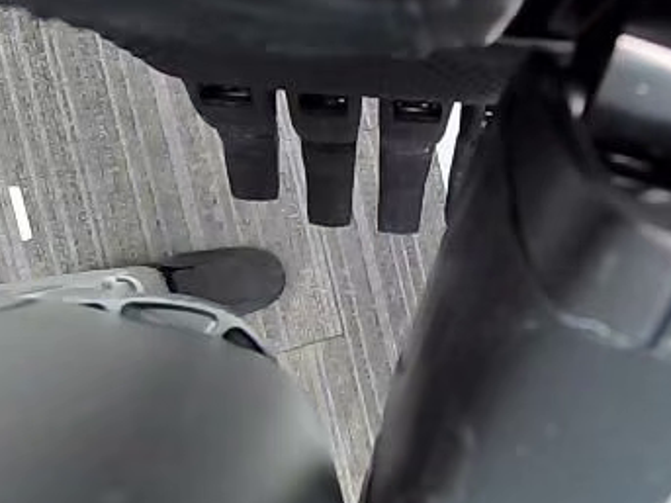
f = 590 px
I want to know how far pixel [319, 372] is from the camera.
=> Looks like 26.2 inches.
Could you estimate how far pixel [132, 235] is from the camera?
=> It's roughly 24.6 inches from the lens.
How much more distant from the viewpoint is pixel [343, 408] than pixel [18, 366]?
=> The gap is 23.1 inches.
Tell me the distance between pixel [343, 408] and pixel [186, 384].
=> Roughly 23.6 inches in a straight line.
